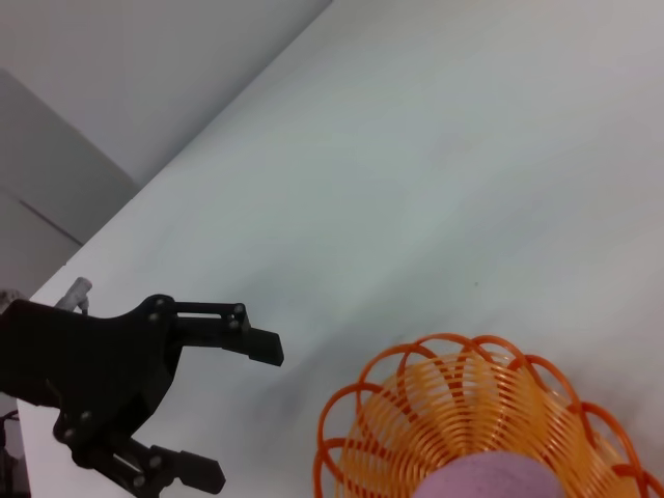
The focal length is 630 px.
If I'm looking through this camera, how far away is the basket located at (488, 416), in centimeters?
28.9
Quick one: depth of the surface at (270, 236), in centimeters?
49.1
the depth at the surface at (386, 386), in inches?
12.1
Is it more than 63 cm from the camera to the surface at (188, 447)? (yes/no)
No.
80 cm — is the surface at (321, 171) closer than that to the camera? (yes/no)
Yes.
